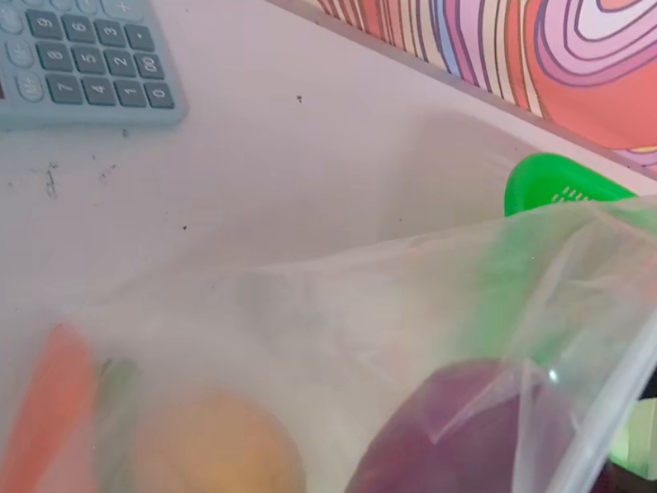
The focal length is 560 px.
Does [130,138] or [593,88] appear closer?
[130,138]

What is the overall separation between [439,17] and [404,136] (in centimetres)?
13.3

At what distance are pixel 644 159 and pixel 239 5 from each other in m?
0.53

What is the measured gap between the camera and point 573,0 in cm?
51.0

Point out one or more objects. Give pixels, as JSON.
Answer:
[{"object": "potato", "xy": [217, 478]}, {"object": "carrot", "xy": [31, 461]}, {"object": "purple onion", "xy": [445, 461]}]

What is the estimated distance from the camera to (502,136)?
22.38 inches

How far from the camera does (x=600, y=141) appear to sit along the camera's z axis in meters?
0.66

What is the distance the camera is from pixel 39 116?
1.247 ft

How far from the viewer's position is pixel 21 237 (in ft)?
1.22

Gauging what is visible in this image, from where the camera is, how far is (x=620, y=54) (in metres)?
0.55

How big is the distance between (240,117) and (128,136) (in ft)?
0.24

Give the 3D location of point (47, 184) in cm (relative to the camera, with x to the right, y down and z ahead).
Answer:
(-15.0, -3.4, 38.9)

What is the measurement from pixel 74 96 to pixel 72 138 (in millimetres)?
26

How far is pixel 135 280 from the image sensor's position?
0.38m

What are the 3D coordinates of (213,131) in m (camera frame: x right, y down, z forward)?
(-0.074, -0.077, 0.442)

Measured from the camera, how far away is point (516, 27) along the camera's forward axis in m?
0.55
